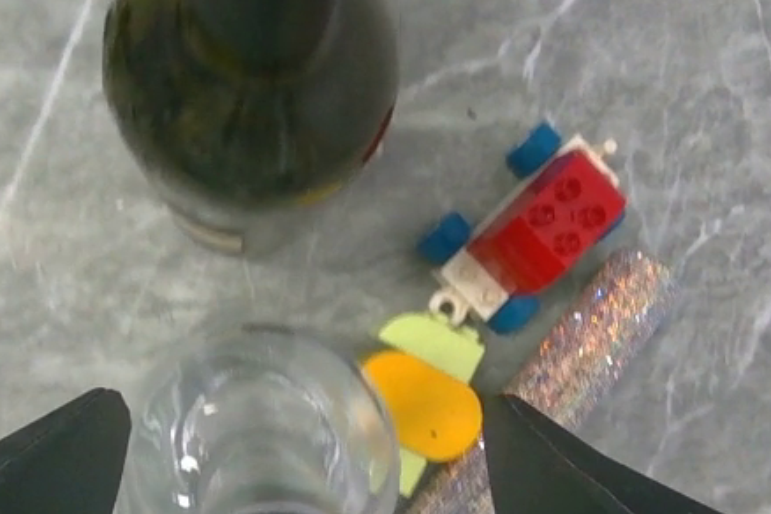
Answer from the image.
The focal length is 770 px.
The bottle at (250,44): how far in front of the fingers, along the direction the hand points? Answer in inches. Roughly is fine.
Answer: 2 inches
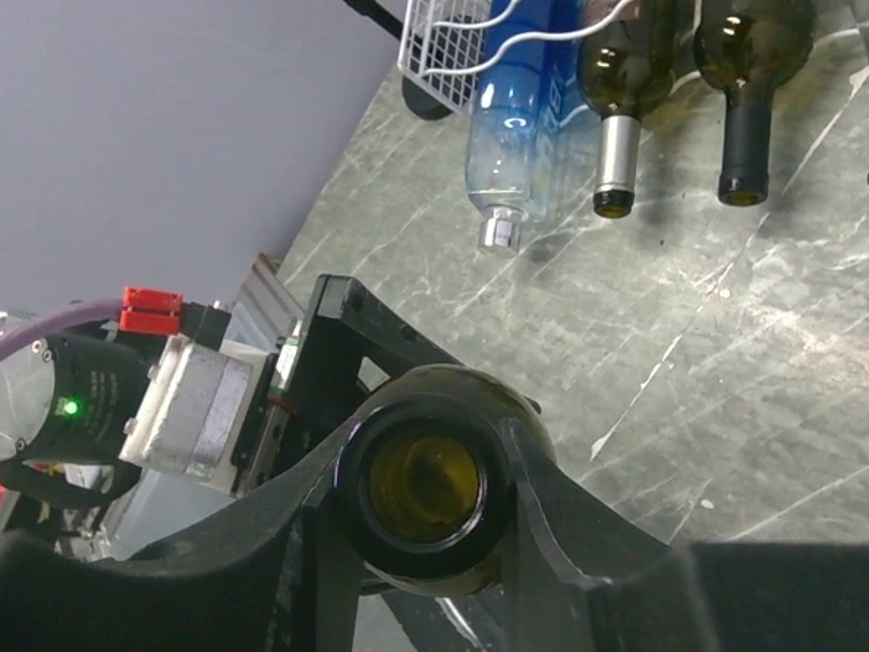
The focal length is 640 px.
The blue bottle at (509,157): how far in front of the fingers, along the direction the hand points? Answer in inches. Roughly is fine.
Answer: 14 inches
